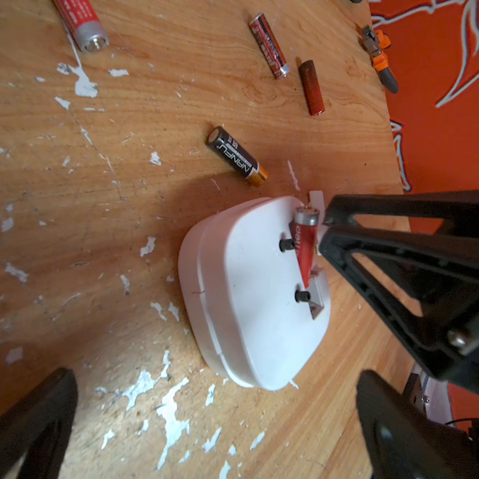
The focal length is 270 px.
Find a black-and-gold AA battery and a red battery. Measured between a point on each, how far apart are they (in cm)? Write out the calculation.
Black-and-gold AA battery: pixel (222, 143), depth: about 16.6 cm
Red battery: pixel (307, 215), depth: about 15.6 cm
Offset in the image plane: about 6.5 cm
Depth offset = 16.6 - 15.6 = 1.0 cm
Total distance = sqrt(offset in the image plane^2 + depth offset^2) = sqrt(6.5^2 + 1.0^2) = 6.6 cm
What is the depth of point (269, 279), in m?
0.14
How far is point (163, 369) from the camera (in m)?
0.13
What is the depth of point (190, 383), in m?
0.14
